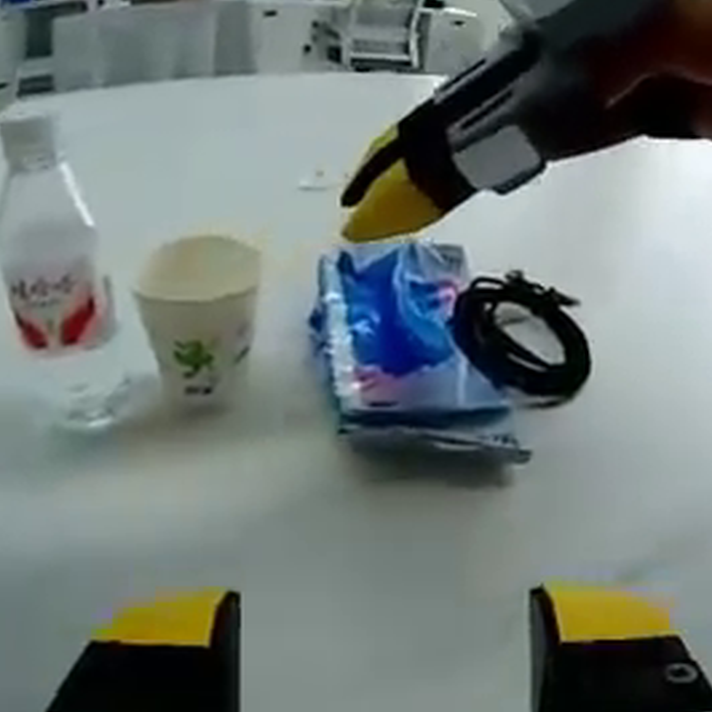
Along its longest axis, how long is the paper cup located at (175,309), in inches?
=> Roughly 3.7 inches.
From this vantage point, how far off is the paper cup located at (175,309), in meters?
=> Roughly 0.258 meters.
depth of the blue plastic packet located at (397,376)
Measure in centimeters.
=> Roughly 30.6 centimeters.
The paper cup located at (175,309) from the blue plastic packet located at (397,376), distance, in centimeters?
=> Roughly 12.2 centimeters.
